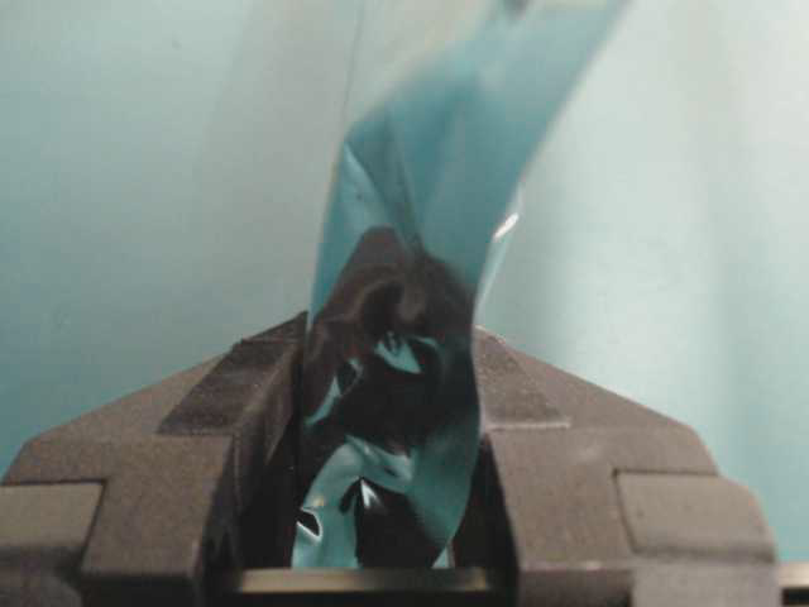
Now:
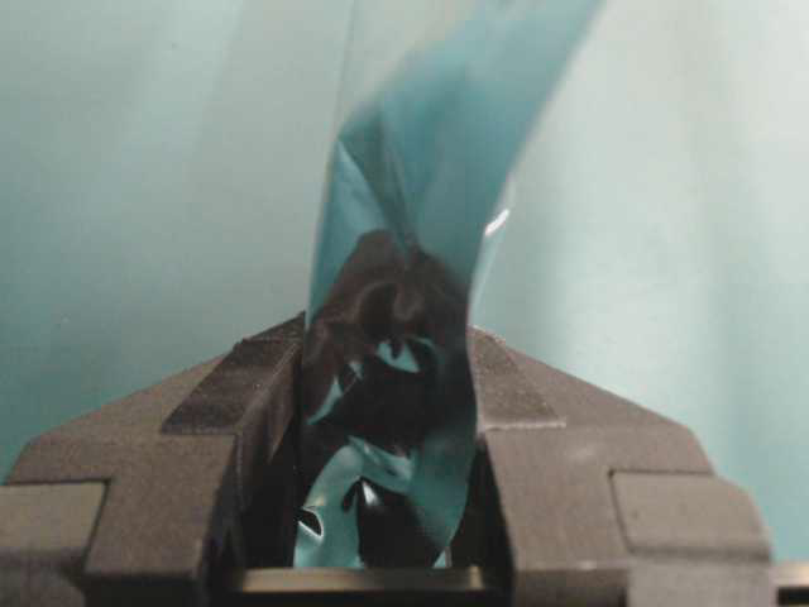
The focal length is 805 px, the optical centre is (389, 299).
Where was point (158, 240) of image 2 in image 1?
[159, 240]
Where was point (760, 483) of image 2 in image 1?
[764, 484]
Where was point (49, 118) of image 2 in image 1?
[50, 117]
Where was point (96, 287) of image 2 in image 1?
[97, 286]
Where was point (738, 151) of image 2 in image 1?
[739, 152]
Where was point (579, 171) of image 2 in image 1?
[581, 172]
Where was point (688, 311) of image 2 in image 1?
[690, 312]
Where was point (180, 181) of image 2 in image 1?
[181, 180]
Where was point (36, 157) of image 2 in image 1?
[36, 156]
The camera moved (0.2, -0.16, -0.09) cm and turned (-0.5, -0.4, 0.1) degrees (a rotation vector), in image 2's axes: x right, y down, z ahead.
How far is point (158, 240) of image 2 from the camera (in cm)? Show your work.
In image 1: (159, 240)
Lens distortion: small
Without the rotation = (159, 240) rotated by (0.5, 0.4, -0.1) degrees = (165, 233)
Disparity in x = 165 - 158 = 7 px, too small to triangulate
Depth ~ 18.9 cm
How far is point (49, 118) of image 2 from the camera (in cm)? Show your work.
In image 1: (50, 117)
Lens distortion: small
Without the rotation = (50, 117) rotated by (0.5, 0.4, -0.1) degrees = (56, 111)
Disparity in x = 56 - 49 = 7 px, too small to triangulate
Depth ~ 20.2 cm
